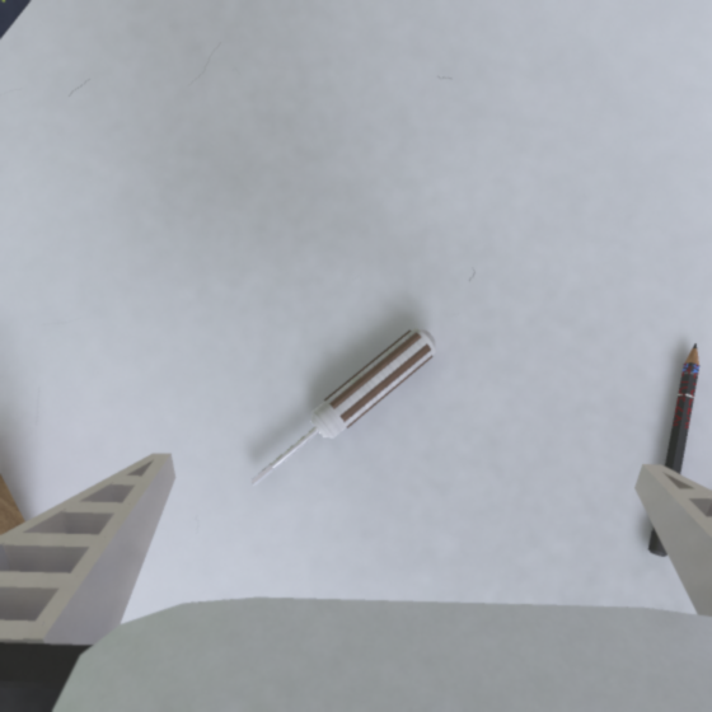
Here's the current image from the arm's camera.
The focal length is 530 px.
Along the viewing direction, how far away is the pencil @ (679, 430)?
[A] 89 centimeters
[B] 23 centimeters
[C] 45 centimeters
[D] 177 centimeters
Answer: B
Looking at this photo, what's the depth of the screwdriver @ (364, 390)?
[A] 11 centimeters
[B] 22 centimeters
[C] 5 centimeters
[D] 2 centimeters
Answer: B
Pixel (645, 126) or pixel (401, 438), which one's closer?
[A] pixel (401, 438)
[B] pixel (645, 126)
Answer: A
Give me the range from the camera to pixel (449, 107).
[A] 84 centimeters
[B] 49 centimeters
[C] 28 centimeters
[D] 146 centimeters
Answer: C
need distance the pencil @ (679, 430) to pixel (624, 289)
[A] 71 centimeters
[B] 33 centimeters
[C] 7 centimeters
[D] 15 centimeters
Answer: C
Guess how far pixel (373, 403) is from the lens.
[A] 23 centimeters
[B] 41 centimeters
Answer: A
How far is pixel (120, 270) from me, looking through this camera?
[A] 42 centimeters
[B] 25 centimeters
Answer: B
